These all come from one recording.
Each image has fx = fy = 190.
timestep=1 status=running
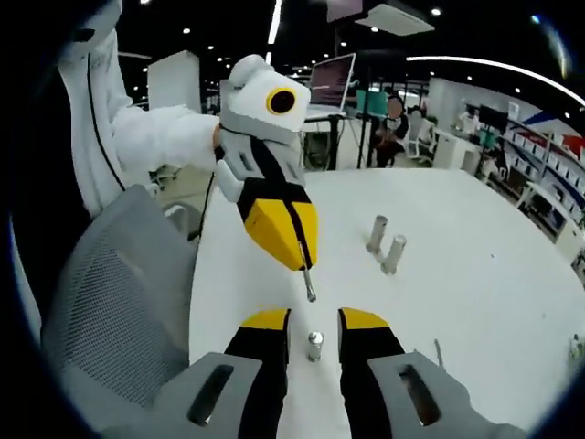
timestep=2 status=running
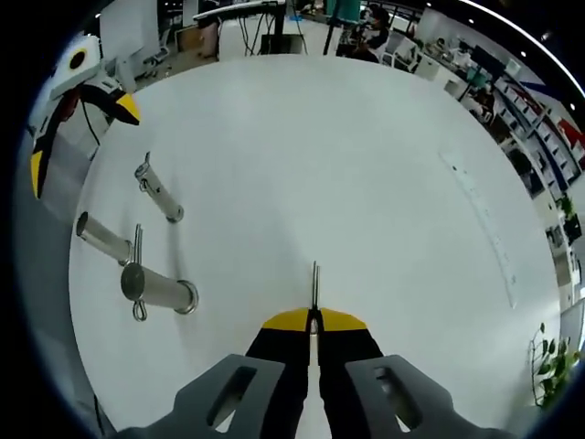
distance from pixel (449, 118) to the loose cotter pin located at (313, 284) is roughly 542 millimeters
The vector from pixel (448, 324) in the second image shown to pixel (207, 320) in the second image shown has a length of 212 millimeters.
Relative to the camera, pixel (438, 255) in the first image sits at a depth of 297 millimeters.
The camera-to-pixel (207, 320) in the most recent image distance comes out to 115 millimeters.
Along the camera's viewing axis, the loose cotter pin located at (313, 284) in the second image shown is 138 millimeters out.
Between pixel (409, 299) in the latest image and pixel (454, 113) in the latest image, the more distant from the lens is pixel (454, 113) in the latest image.
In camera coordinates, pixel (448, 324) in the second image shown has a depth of 131 millimeters.
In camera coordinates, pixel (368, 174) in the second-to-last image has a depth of 591 millimeters.
